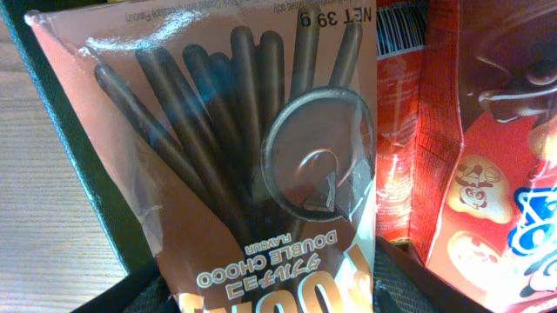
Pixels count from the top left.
1. What is the depth value of the spot at column 164, row 203? Tell me briefly.
Looks like 2.5in.
2. Please give distance of the spot at column 64, row 256 from the spot at column 204, row 136. Tell me briefly.
About 8.9in.
3. In this photo, does the spot at column 358, row 260 lie less than 2in from the point the shot was taken from?
No
4. Okay, how far behind the spot at column 479, row 81 does the spot at column 64, row 256 sit? Tell me briefly.
Around 5.3in, I think.
5. Say how far the spot at column 500, row 169 is from the spot at column 358, row 260. Tell me briefly.
I'd say 2.0in.
